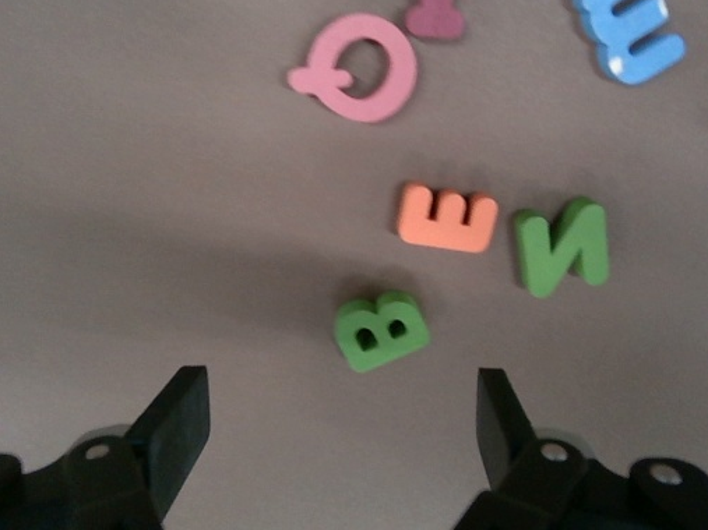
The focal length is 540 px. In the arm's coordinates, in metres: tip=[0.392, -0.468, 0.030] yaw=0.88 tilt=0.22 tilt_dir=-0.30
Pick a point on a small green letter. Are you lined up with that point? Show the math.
Small green letter: at (379, 334)
Where the gripper would land: (339, 347)
Offset right in the image ~ 0.015 m
Offset up in the image ~ 0.006 m
Image right, in the arm's axes = (cos(yaw), sin(yaw)) = (cos(0.88), sin(0.88)) = (0.637, 0.771)
Image up, in the arm's axes = (-sin(yaw), cos(yaw)) = (-0.771, 0.637)
Move = offset right * image right + offset up * image up = 0.015 * (0.637, 0.771) + 0.006 * (-0.771, 0.637) = (0.005, 0.015) m
New position = tip + move = (0.392, -0.468) + (0.005, 0.015) = (0.397, -0.453) m
Distance to move = sqrt(0.005**2 + 0.015**2) = 0.016 m
Lined up (within 0.02 m)? 0.016 < 0.02, so yes
